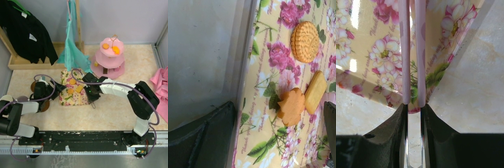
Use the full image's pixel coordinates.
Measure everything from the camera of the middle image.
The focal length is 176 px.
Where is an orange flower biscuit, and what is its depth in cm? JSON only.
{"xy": [291, 106], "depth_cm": 19.2}
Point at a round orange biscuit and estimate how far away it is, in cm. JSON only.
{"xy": [305, 41], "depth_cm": 20.1}
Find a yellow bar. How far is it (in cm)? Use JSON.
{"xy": [315, 92], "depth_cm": 24.1}
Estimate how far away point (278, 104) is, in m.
0.196
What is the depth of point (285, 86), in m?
0.202
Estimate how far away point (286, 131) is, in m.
0.214
